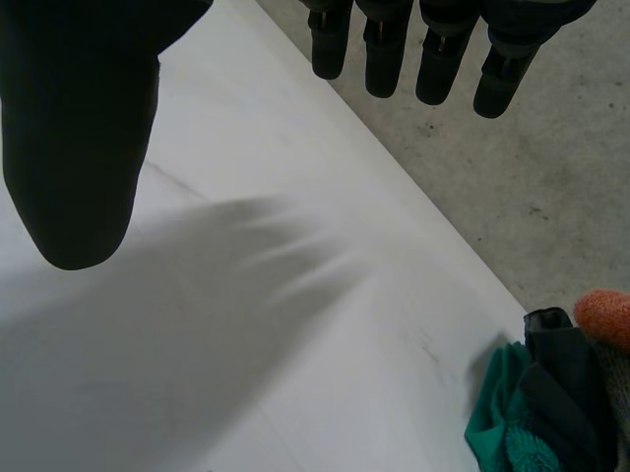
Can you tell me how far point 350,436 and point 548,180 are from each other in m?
0.531

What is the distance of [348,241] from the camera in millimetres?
308

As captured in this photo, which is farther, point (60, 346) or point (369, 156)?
point (369, 156)

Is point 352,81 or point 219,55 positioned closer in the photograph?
point 219,55

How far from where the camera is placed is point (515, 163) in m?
0.577

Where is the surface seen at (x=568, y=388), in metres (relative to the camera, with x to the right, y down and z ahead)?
(0.143, 0.087, 0.214)

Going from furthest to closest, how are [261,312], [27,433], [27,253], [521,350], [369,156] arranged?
[369,156] > [521,350] > [261,312] > [27,253] > [27,433]

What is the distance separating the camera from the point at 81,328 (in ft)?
0.420

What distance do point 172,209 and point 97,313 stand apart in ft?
0.232

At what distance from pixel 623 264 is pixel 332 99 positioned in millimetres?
483

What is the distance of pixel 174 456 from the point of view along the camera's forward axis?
122mm

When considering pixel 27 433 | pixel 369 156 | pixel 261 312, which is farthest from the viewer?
pixel 369 156

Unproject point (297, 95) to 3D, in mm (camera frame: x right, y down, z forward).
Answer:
(-17, -170, 480)

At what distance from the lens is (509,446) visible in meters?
0.218

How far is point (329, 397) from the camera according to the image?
18.4 cm

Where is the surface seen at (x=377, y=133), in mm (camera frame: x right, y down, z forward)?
(113, -171, 667)

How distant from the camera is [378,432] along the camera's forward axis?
19.1 cm

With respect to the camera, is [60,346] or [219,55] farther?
[219,55]

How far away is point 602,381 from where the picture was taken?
22.2 cm

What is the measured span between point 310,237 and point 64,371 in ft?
0.573

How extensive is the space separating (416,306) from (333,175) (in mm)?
147

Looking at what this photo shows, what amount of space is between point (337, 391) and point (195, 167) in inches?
5.83

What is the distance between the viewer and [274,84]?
1.453ft
